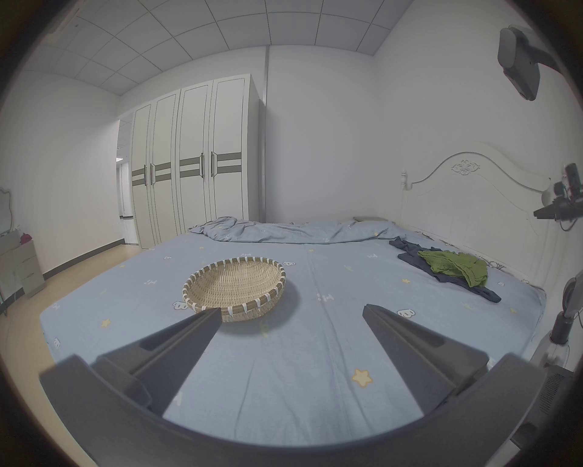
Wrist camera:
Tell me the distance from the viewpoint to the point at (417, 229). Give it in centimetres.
Approximately 116.0 centimetres
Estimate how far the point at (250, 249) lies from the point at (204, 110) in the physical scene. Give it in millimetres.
Approximately 1459 millimetres
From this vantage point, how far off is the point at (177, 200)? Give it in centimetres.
Approximately 138.2 centimetres
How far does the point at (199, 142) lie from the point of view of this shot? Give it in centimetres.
Approximately 124.2 centimetres
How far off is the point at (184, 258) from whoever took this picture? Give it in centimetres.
Approximately 65.4 centimetres
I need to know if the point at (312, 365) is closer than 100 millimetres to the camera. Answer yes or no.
No
